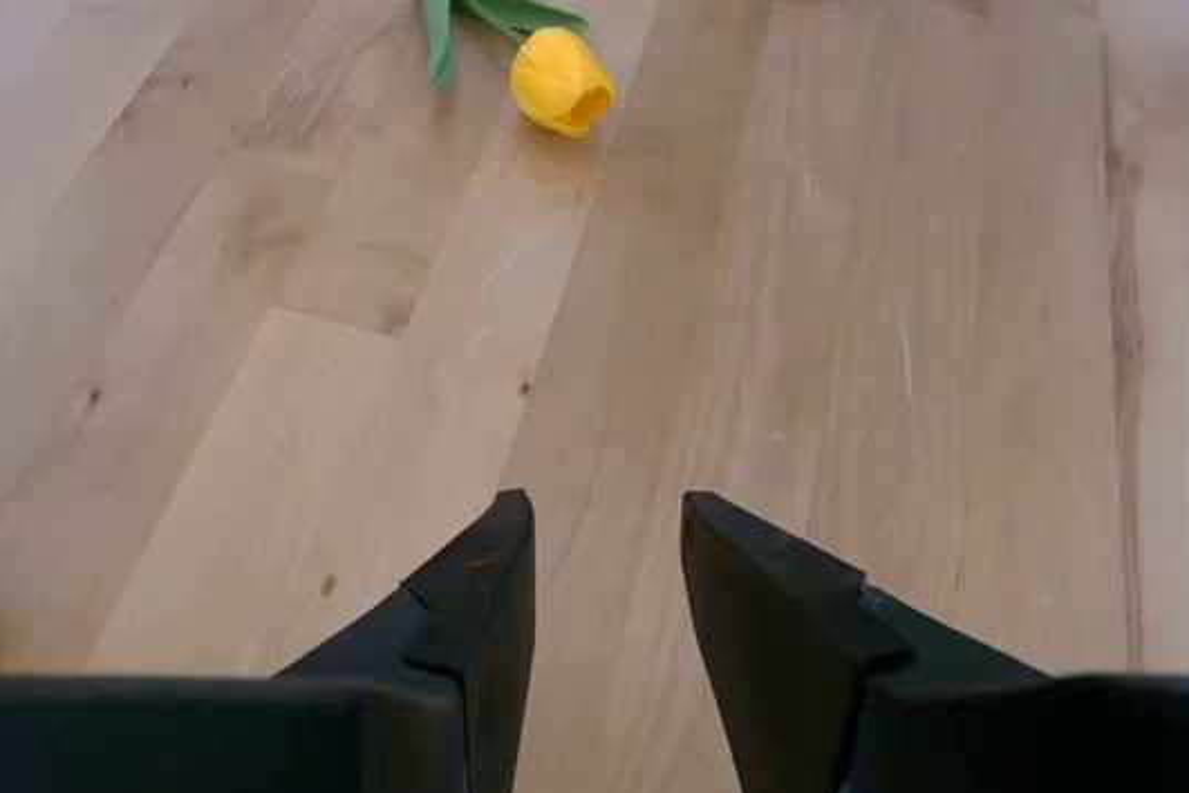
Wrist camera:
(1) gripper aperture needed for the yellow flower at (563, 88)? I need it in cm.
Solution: 3.8cm
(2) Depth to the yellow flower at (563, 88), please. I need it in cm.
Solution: 25.1cm
